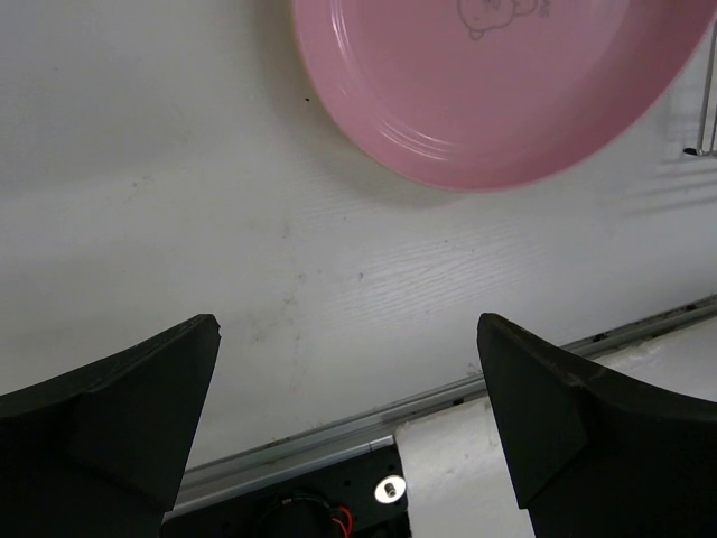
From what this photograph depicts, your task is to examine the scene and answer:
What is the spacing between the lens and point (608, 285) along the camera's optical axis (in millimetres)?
396

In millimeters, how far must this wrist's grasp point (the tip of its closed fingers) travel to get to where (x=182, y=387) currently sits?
54

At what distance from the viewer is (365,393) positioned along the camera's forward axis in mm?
354

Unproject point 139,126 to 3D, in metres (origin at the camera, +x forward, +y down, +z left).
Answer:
(0.258, -0.089, 0.132)

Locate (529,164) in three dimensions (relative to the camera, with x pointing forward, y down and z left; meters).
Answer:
(0.299, -0.076, -0.115)

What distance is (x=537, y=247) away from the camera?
1.187 ft

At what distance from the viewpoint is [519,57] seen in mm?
297

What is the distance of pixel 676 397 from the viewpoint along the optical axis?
3.01 inches

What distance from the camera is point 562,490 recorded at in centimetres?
8.8

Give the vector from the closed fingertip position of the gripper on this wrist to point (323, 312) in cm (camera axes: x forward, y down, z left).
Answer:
(17.5, 1.1, 2.3)

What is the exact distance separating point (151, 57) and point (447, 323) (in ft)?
0.899

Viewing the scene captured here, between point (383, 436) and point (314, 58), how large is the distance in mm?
290

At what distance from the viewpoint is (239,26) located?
0.258 meters

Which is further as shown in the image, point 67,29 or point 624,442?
point 67,29

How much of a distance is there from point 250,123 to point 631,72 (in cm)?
26.1

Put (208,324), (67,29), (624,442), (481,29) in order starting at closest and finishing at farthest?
(624,442)
(208,324)
(67,29)
(481,29)

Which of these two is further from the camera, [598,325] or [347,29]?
[598,325]

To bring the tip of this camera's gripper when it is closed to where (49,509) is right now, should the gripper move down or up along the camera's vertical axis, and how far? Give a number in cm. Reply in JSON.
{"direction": "down", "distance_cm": 2.3}

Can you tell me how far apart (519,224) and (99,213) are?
0.982 feet

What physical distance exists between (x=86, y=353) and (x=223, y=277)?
3.98 inches

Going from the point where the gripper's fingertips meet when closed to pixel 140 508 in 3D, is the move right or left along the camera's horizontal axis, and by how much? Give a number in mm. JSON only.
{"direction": "left", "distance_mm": 45}

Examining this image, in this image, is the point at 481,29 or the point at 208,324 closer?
the point at 208,324

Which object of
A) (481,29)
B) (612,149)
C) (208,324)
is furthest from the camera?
(612,149)

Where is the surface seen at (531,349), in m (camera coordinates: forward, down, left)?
(0.106, 0.018, -0.041)

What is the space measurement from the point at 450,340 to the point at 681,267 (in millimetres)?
247

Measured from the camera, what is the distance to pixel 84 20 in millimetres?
237

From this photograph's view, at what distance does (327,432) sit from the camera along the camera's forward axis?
13.94 inches
